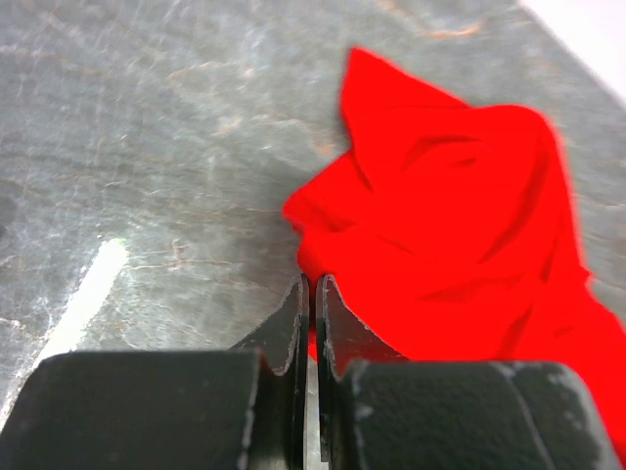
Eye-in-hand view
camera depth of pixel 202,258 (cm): 27.6
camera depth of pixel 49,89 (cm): 24.5
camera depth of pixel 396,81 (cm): 33.4
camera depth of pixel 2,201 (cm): 23.4
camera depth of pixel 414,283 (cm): 31.5
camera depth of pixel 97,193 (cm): 25.3
